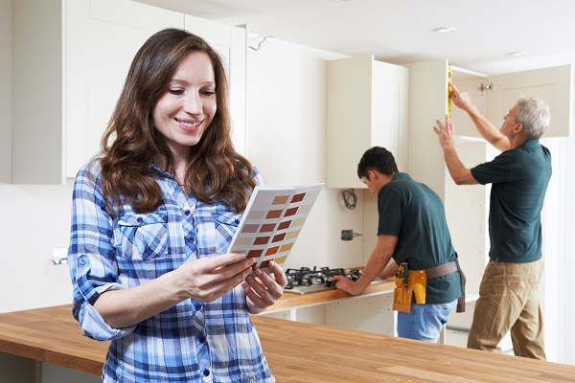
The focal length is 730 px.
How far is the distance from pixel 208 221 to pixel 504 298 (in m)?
2.83

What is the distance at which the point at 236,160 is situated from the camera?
5.21 ft

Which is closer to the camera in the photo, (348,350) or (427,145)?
(348,350)

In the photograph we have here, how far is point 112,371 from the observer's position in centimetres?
143

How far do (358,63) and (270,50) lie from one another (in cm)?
59

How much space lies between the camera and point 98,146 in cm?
312

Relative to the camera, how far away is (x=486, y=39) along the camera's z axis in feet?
14.7

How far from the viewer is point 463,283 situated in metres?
3.94

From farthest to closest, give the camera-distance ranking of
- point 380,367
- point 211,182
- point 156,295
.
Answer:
point 380,367
point 211,182
point 156,295

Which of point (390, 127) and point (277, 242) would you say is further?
point (390, 127)

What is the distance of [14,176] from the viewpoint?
10.7 ft

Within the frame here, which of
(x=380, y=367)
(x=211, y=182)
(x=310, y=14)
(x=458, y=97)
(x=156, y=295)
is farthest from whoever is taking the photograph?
(x=458, y=97)

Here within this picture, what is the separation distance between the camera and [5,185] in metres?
3.25

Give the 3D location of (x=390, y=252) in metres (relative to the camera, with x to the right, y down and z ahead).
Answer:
(0.54, 0.32, 3.79)

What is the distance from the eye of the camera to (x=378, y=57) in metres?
5.06

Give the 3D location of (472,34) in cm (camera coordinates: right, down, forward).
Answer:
(111, -94, 434)

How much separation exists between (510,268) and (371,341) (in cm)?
178

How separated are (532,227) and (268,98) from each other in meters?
1.74

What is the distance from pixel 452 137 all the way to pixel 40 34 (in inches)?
97.6

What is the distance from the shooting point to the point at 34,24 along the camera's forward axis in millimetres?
3086

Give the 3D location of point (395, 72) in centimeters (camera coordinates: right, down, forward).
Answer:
(73, -80, 488)

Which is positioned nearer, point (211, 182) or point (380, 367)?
point (211, 182)

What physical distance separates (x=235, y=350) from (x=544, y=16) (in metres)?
3.10
